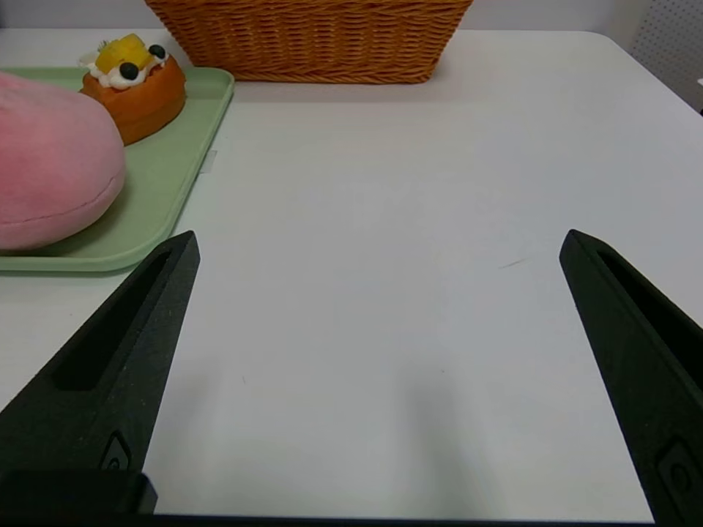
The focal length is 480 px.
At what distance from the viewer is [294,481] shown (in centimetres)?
17.4

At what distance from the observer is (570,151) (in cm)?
35.8

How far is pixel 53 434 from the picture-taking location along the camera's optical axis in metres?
0.067

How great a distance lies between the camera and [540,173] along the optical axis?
33.5 cm

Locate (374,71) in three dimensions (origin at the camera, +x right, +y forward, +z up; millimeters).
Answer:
(21, 436, 175)

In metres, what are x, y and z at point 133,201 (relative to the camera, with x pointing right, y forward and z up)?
(-0.139, 0.299, 0.039)

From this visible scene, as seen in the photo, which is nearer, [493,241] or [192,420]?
[192,420]

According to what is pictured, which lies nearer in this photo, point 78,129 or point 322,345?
point 322,345

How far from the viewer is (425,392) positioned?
0.203m

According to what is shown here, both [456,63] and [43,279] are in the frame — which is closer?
[43,279]

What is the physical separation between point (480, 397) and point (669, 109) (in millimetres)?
366

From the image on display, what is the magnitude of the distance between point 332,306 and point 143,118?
0.740 ft

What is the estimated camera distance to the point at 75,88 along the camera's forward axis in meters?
0.420

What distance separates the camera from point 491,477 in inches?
6.97

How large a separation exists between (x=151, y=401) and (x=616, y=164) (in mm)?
357

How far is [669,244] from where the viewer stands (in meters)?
0.278

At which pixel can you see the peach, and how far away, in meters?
(4,157), 0.220 meters

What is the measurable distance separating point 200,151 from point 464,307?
0.215 m
